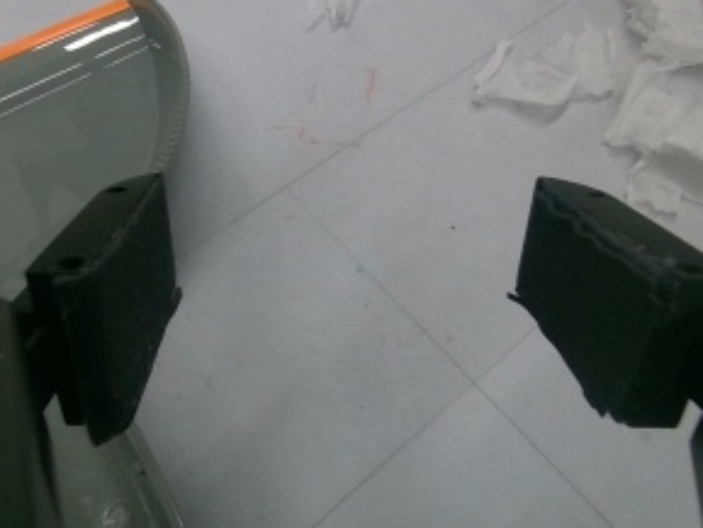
Input: Along the viewing direction, how far away is the point at x=383, y=215? [cm] Just the number.
Output: 18.3
Input: Find the distance between the point at x=567, y=220 and the camera. [cm] Just the number.
Output: 9.5
Input: What's the depth of the point at x=570, y=79 in this frame? [cm] Just the number.
Output: 21.3
Input: Find the distance between the point at x=699, y=368 and the camera. [cm] Just the number.
Output: 7.9
Input: I want the one farther from the camera, the point at x=86, y=251 or the point at x=285, y=125.
Output: point at x=285, y=125
Input: Find the depth of the point at x=8, y=64. [cm] Just the number.
Output: 20.9
Input: Please estimate how far the point at x=570, y=79 lies from the point at x=699, y=368. [cm] Just the number.
Output: 16.4
Input: In three-dimensional space, how far apart are the point at x=383, y=215 and the point at x=567, y=220? [cm] Just the number.
Output: 9.2
